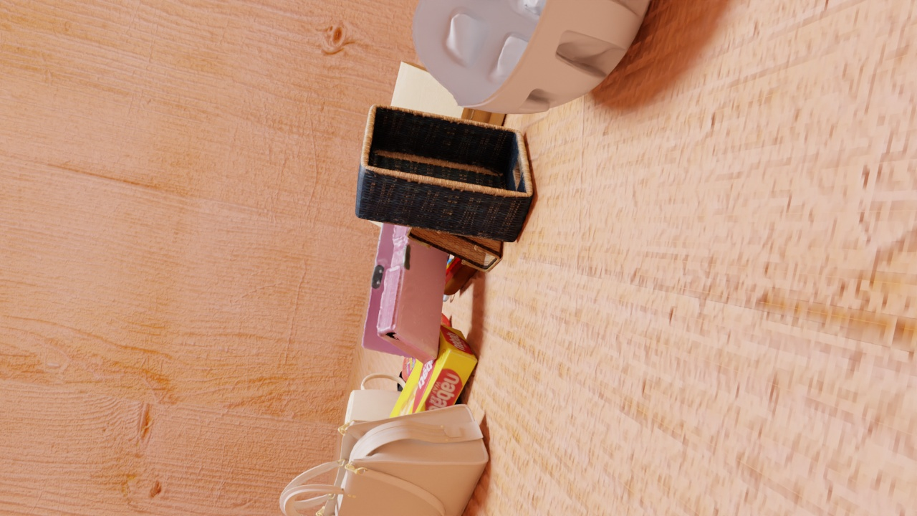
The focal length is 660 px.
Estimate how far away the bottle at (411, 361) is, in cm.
103.3
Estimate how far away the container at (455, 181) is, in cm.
75.4
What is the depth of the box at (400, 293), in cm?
86.9
